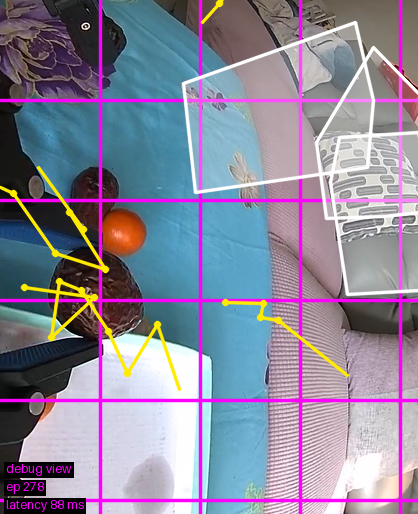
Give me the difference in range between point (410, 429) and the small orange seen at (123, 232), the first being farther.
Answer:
~35.2 centimeters
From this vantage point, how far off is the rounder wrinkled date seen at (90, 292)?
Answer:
~10.3 centimeters
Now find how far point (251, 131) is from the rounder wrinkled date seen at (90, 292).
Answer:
~47.5 centimeters
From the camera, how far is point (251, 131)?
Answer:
~50.1 centimeters
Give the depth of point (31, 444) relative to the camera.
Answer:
~13.3 centimeters
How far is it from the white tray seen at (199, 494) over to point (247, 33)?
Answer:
~121.3 centimeters
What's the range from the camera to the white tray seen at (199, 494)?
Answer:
~19.4 centimeters
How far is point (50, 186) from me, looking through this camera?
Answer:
~19.4 centimeters
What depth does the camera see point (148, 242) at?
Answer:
~26.0 centimeters
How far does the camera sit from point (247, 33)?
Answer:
~88.3 centimeters
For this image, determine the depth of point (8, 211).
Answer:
~6.6 centimeters
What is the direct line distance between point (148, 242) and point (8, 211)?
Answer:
~19.4 centimeters
